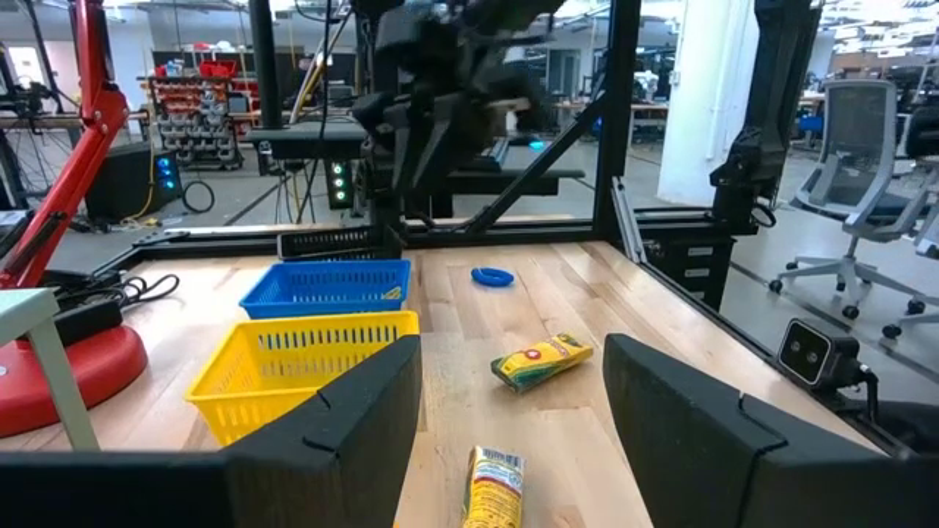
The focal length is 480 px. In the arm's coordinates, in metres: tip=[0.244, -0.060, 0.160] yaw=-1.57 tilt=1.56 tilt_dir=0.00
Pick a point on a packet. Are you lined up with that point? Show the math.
Packet: pixel (495, 492)
Going straight down, the gripper lands: below the image
Offset right in the image ≈ 0.001 m
Offset up in the image ≈ 0.111 m
Image right, in the arm's axes = (cos(yaw), sin(yaw)) = (cos(-1.57), sin(-1.57)) = (0.001, -1.000)
Image up, in the arm's axes = (-sin(yaw), cos(yaw)) = (1.000, 0.001)
Move = offset right × image right + offset up × image up = 0.001 × (0.001, -1.000) + 0.111 × (1.000, 0.001) = (0.111, -0.001) m
Target = tip + move = (0.244, -0.060) + (0.111, -0.001) = (0.355, -0.061) m
Distance to move = √(0.111² + (-0.001)²) = 0.111 m
Lined up (within 0.02 m)? 0.111 ≥ 0.02, so no
